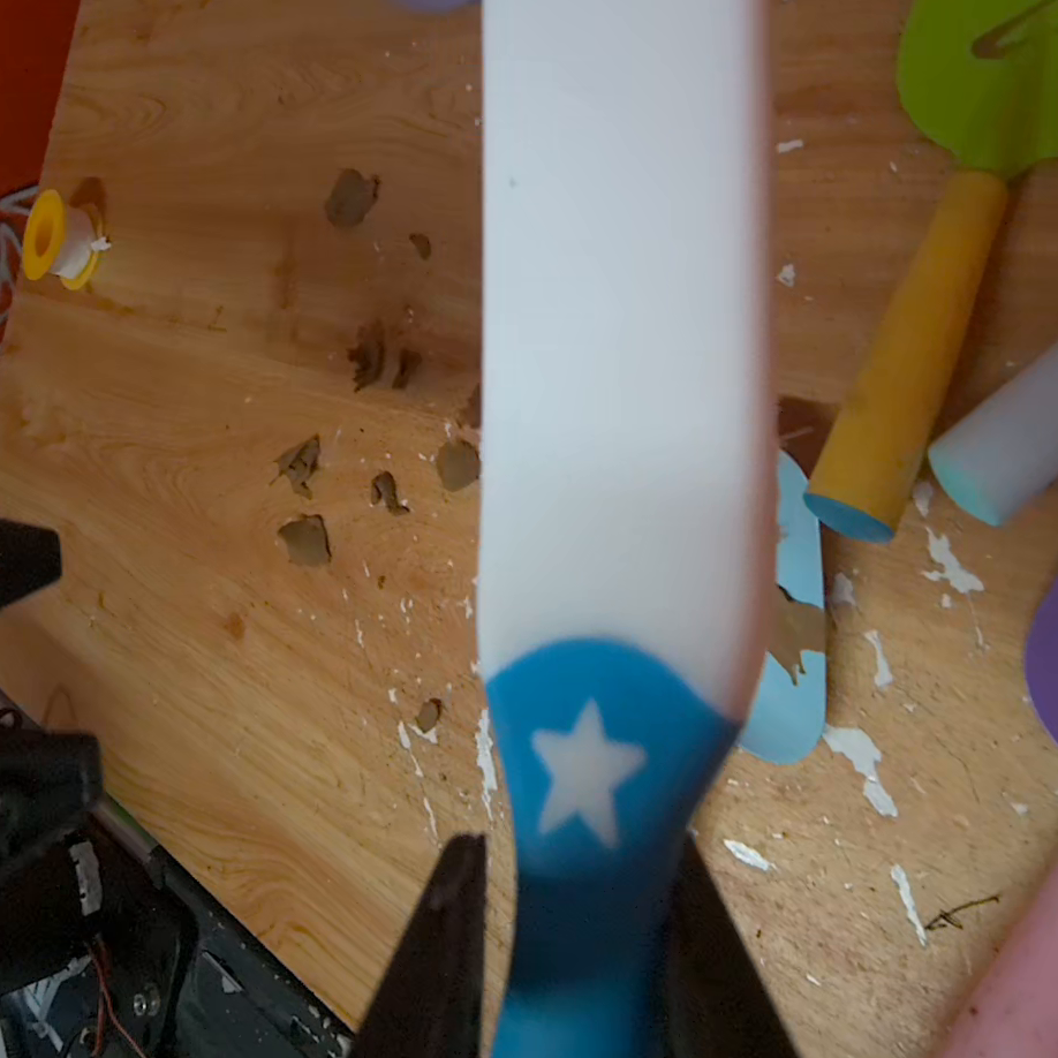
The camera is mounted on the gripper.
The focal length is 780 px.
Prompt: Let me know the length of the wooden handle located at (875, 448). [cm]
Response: 10.6 cm

